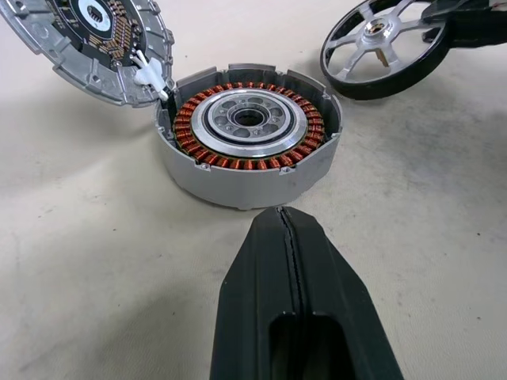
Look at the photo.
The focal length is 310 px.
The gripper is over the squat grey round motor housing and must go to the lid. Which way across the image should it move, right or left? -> left
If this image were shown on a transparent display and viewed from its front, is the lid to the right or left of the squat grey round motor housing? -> left
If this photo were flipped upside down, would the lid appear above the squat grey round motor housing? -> no
